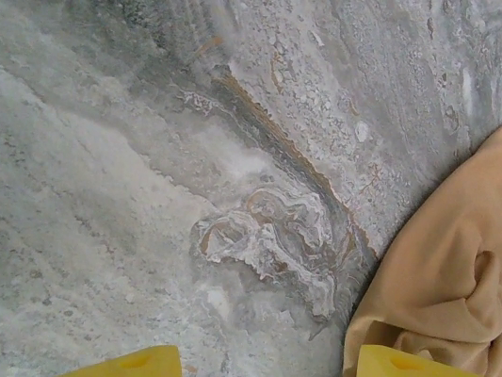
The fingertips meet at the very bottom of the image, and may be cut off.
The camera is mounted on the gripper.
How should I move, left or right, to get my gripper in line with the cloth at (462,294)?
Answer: right
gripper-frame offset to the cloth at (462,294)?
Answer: right 4.9 inches, then down 2.7 inches, then forward 5.0 inches
